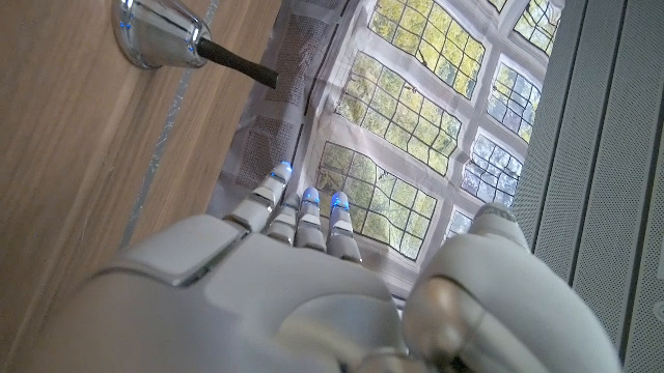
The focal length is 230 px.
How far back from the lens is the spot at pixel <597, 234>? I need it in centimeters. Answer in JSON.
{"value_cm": 105}

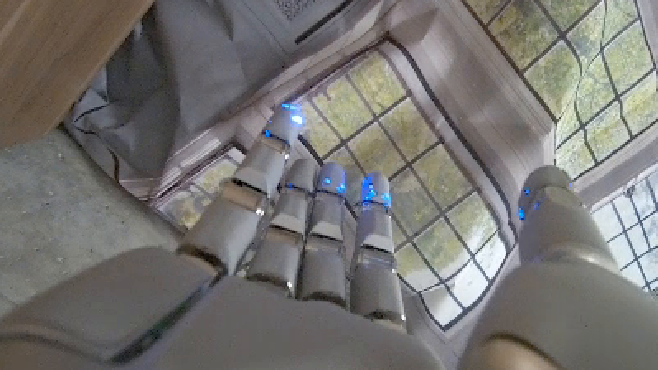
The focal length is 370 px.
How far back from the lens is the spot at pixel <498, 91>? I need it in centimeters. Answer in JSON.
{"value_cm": 44}

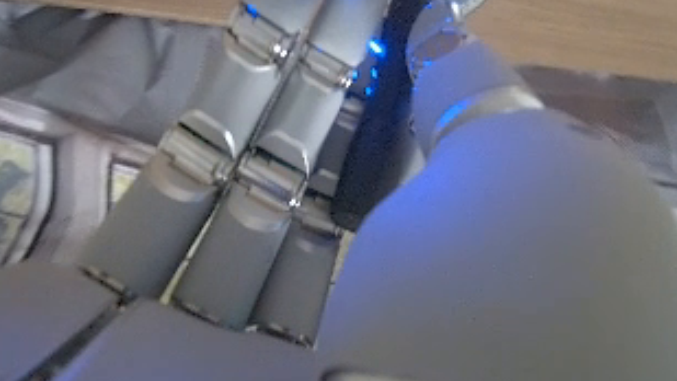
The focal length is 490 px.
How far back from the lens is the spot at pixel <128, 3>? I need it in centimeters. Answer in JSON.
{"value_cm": 58}

